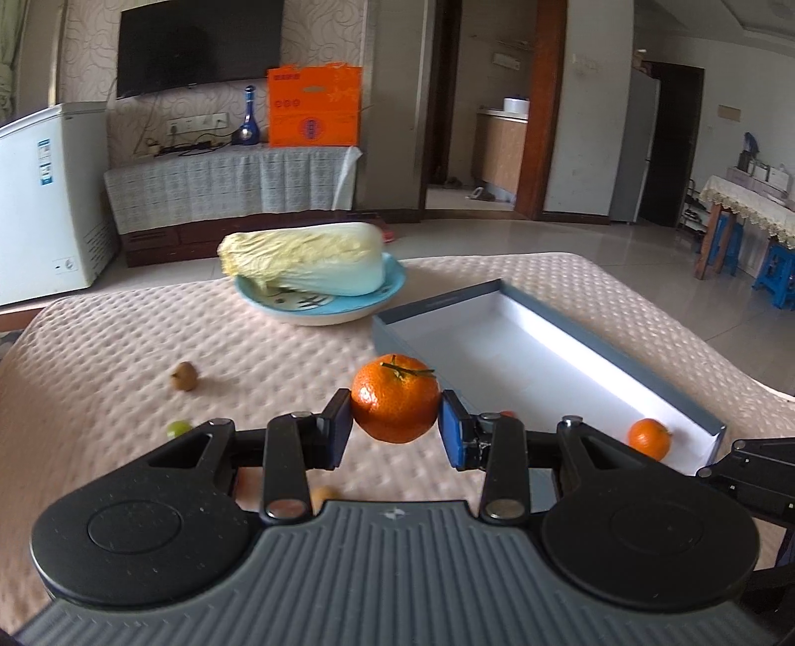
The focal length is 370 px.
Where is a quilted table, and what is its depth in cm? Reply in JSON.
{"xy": [100, 348], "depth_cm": 31.3}
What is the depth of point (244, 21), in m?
1.33
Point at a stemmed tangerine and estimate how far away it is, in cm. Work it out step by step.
Pixel: (396, 399)
Opposite edges: (386, 442), (403, 354)
Size in the image = √((403 - 386)² + (442 - 354)²) = 90 px
True size ≈ 3.5 cm
Depth = focal length × true size / size in the image = 370 × 3.5 / 90 = 14.4 cm
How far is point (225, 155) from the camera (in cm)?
140.0
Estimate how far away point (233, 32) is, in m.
1.35
